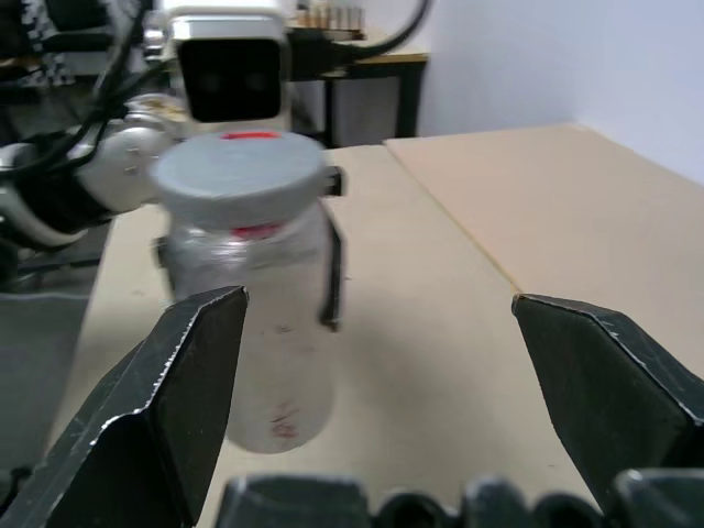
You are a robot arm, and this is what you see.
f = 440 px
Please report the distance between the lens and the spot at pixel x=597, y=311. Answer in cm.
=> 7.7 cm, roughly.
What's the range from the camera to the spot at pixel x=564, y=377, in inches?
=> Its depth is about 3.2 in.
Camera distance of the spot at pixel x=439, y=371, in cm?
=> It's roughly 32.5 cm from the lens.
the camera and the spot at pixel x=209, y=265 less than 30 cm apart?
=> Yes
